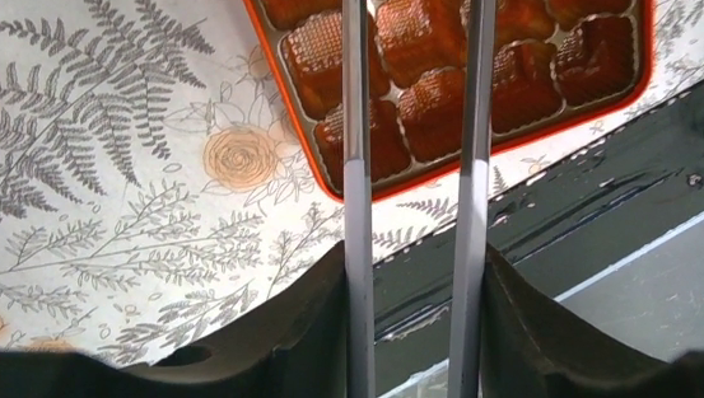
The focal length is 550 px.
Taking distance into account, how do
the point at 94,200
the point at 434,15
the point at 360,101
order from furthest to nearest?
the point at 94,200 → the point at 434,15 → the point at 360,101

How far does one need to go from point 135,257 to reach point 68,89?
0.342 feet

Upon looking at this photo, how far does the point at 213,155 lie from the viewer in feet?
1.02

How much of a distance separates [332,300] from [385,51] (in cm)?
17.5

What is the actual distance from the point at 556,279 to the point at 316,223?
20.1 centimetres

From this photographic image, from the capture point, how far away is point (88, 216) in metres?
0.32

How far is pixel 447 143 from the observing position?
0.929 feet

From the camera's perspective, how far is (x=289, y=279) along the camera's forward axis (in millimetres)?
369

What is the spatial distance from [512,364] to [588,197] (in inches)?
13.33

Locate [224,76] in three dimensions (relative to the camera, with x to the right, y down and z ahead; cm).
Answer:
(-6.4, -6.3, 29.0)

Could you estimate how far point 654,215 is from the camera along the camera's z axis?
0.40 metres

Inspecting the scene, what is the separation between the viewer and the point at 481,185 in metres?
0.12

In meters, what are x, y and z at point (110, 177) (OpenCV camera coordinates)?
(-0.126, -0.012, 0.308)

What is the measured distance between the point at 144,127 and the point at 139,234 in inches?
2.65

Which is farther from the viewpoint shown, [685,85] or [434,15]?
[685,85]

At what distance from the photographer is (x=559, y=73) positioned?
0.28 m

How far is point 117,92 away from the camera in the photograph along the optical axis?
0.934ft

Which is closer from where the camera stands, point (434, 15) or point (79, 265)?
point (434, 15)

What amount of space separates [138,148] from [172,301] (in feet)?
0.35

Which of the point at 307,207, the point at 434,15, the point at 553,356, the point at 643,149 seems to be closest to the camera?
the point at 553,356

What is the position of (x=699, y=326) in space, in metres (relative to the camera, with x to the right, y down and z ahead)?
(0.343, 0.127, 0.502)

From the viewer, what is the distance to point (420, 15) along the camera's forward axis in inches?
9.88

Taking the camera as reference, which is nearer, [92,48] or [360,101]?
[360,101]
